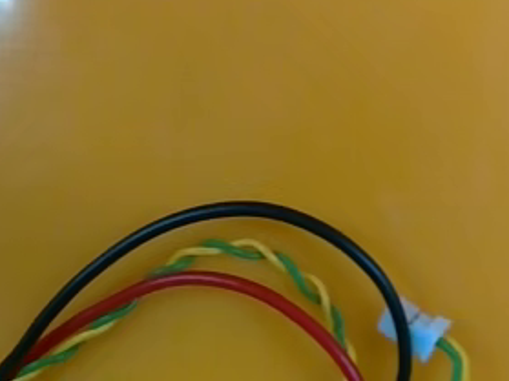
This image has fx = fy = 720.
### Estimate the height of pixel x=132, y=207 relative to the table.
About 0.0 cm

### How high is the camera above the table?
About 10.0 cm

